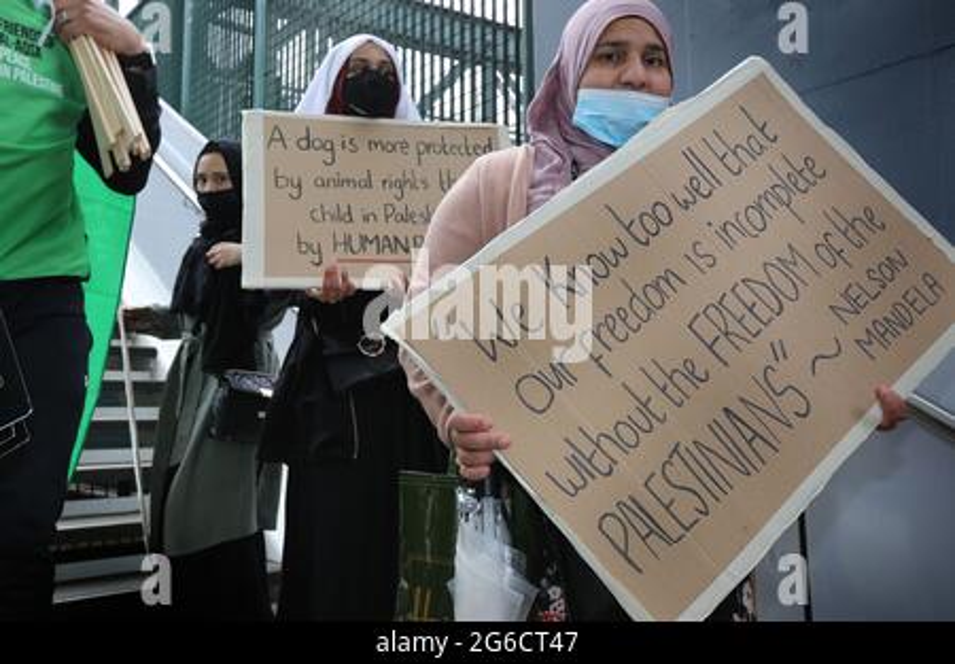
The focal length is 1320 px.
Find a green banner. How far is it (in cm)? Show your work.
Location: (105, 274)
Endpoints: (71, 474), (96, 172)
Apparent size = sqrt((96 - 71)^2 + (474 - 172)^2) = 303 px
True size ≈ 66.6 cm
Depth = focal length * true size / apparent size = 1320 * 66.6 / 303 = 290.1 cm
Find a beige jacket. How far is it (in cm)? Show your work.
Location: (465, 238)
Endpoints: (414, 395), (499, 151)
Apparent size = sqrt((499 - 414)^2 + (395 - 151)^2) = 258 px
True size ≈ 42.9 cm
Depth = focal length * true size / apparent size = 1320 * 42.9 / 258 = 219.5 cm
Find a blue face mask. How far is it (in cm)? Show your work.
Location: (616, 113)
Endpoints: (574, 117), (669, 105)
Apparent size = sqrt((669 - 574)^2 + (117 - 105)^2) = 96 px
True size ≈ 16.0 cm
Depth = focal length * true size / apparent size = 1320 * 16.0 / 96 = 220.0 cm
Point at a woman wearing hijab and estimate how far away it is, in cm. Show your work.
Location: (344, 399)
Endpoints: (340, 616), (361, 35)
Apparent size = sqrt((361 - 340)^2 + (616 - 35)^2) = 581 px
True size ≈ 125.7 cm
Depth = focal length * true size / apparent size = 1320 * 125.7 / 581 = 285.6 cm
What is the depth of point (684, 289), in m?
2.057
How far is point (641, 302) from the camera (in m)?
2.029
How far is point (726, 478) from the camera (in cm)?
199.6
